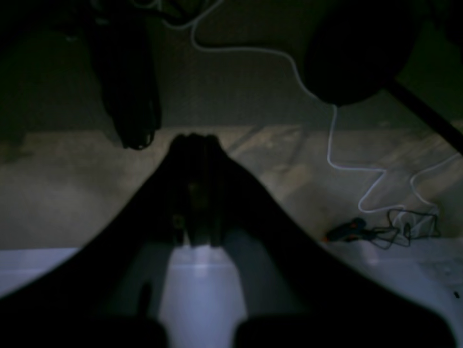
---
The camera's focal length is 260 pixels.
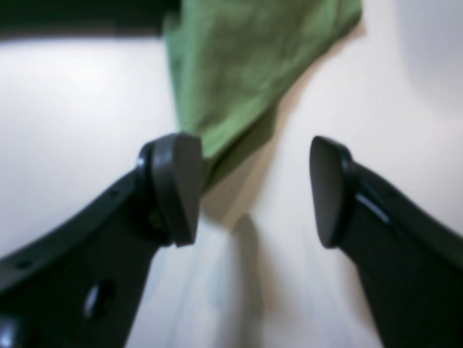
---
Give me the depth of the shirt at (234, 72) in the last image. 166 millimetres.
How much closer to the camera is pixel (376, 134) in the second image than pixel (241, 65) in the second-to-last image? 130 millimetres.
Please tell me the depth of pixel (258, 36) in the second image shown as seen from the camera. 172 millimetres.
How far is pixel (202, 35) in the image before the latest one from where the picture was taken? 271 millimetres.
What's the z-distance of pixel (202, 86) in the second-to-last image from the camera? 309 millimetres.
